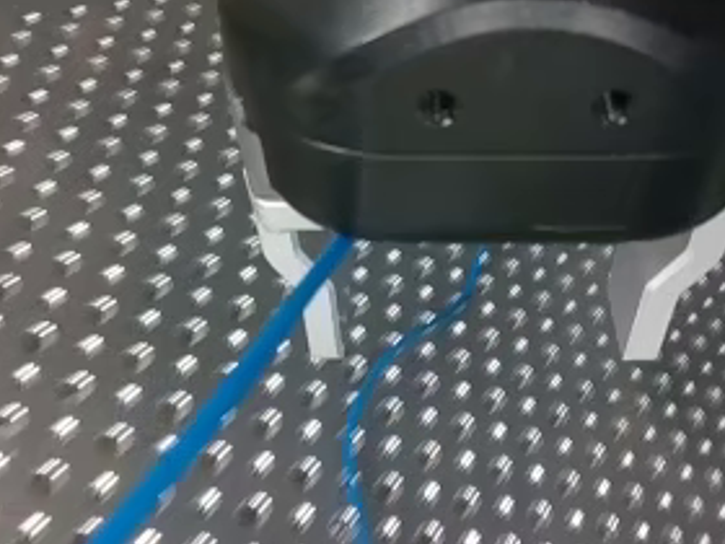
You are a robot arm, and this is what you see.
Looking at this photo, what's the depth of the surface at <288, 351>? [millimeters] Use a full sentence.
The surface at <288, 351> sits 270 millimeters from the camera.
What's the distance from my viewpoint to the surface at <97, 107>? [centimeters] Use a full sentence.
The estimated depth of the surface at <97, 107> from the camera is 30.9 centimeters.
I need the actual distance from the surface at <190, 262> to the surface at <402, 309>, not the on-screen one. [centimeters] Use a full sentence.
Between the surface at <190, 262> and the surface at <402, 309>, the distance is 8.0 centimeters.
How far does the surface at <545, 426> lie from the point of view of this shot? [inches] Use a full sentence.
The estimated depth of the surface at <545, 426> from the camera is 11.5 inches.
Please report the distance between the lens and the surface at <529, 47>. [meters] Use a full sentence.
Measured from the camera, the surface at <529, 47> is 0.073 meters away.
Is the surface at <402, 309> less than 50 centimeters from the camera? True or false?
true
